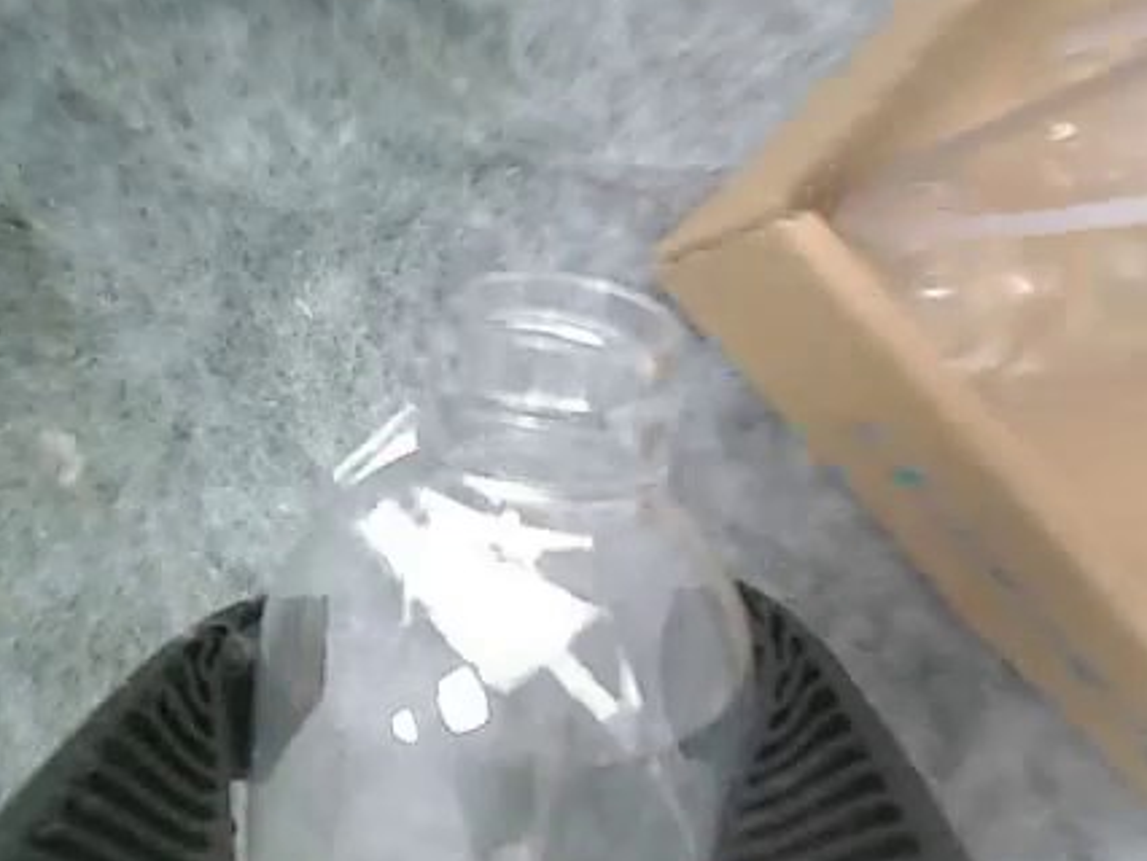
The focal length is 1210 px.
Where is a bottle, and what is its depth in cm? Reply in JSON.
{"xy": [472, 797], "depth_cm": 11.0}
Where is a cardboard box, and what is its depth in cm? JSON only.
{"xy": [1102, 550], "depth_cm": 15.8}
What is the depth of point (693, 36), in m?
0.20
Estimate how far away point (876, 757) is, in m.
0.10
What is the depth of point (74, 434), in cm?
18.0
